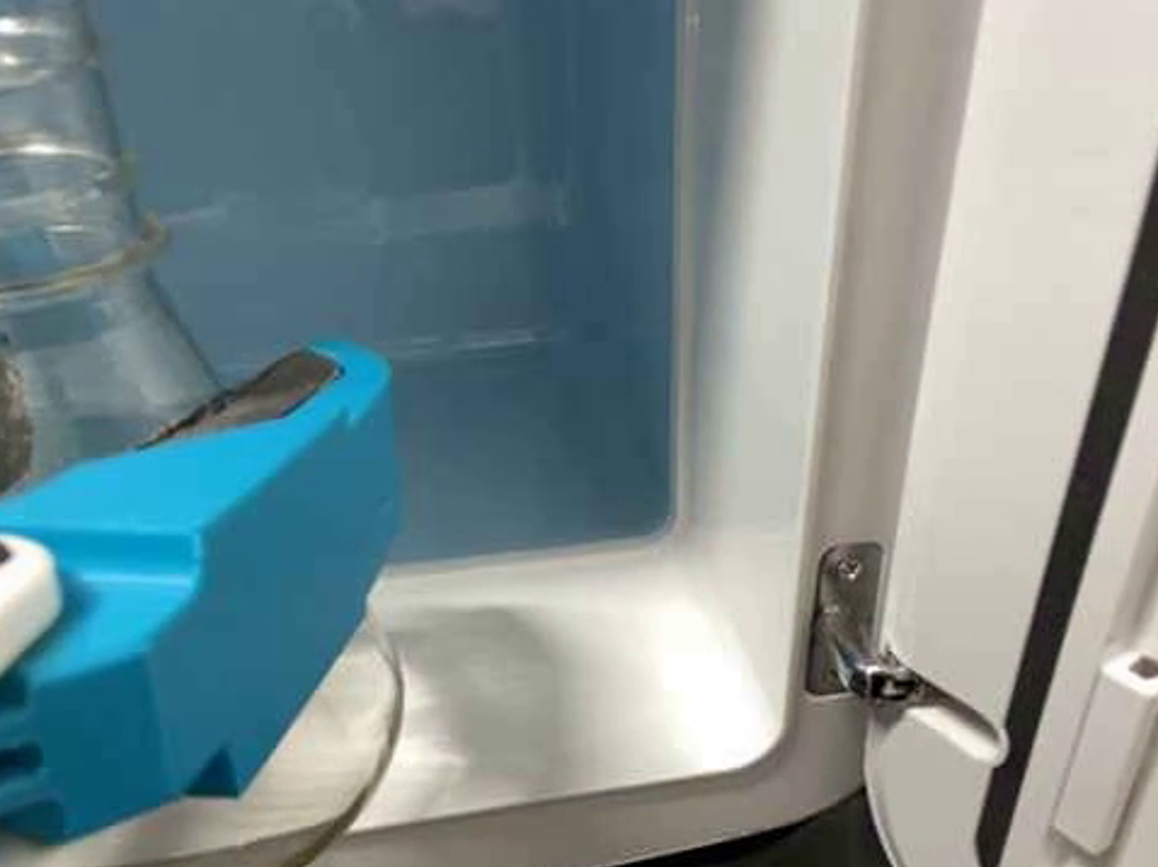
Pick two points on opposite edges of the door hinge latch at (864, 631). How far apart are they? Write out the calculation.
True span ≈ 2.7 cm
Edge pixels: (864, 543), (864, 698)
Apparent span = 698 - 543 = 155 px
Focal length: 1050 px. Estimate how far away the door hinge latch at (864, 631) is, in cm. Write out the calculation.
Distance = focal length * true span / apparent span = 1050 * 2.7 / 155 = 18.3 cm
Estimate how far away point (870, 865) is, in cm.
22.0
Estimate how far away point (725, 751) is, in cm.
21.6
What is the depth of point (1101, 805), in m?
0.159
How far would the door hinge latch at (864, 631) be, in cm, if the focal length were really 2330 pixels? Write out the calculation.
Distance = focal length * true span / apparent span = 2330 * 2.7 / 155 = 40.6 cm
